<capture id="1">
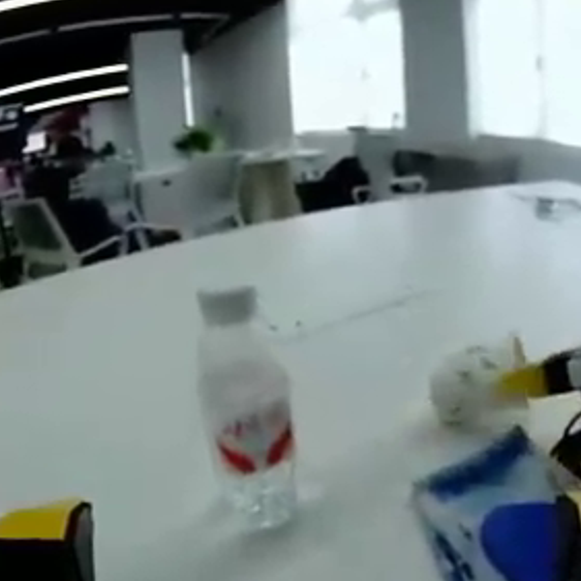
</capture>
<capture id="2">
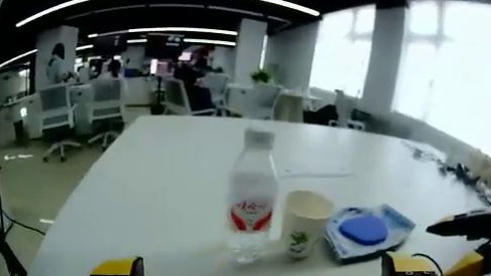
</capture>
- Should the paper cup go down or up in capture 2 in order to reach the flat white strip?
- Up
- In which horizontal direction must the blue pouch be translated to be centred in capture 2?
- Left
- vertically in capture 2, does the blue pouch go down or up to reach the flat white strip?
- Up
